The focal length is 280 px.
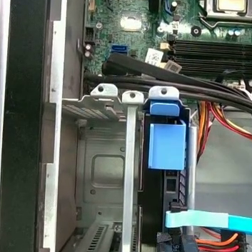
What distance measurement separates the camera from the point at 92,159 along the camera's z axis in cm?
31.7

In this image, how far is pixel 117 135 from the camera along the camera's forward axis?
316 mm

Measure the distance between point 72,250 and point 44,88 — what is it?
170mm

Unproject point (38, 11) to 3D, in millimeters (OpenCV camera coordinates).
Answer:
(-44, -59, 152)

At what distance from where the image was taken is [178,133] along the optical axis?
6.30 inches

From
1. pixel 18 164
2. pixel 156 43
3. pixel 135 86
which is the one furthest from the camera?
pixel 156 43

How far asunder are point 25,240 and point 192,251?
0.08 metres

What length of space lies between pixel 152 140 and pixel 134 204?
0.04m

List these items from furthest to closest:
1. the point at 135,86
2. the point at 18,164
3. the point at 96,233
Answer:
1. the point at 96,233
2. the point at 135,86
3. the point at 18,164

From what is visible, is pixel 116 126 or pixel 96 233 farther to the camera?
pixel 116 126

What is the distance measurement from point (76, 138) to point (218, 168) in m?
0.16

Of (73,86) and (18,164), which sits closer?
(18,164)

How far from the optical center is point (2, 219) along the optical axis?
0.480 ft

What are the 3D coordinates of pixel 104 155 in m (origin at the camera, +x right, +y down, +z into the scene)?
(-0.024, 0.032, 0.316)

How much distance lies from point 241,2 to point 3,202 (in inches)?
11.74

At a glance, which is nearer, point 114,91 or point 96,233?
point 114,91

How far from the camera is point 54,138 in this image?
6.15 inches

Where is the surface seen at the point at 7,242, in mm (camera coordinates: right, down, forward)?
(-59, 58, 145)

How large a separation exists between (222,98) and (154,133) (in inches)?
4.11

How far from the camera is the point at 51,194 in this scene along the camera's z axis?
6.03 inches

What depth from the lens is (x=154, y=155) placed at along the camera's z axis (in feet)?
0.53

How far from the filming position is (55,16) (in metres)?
0.16

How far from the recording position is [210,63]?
0.30 metres
